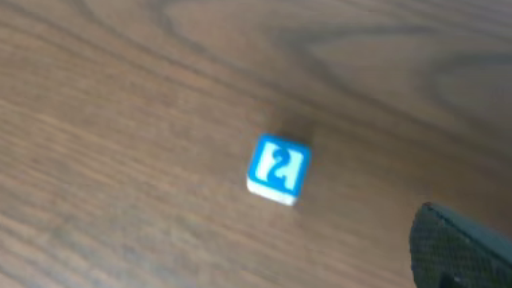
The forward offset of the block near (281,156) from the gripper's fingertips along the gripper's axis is 13.8 centimetres.
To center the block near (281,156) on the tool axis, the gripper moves 5.0 centimetres to the right and 7.3 centimetres down.
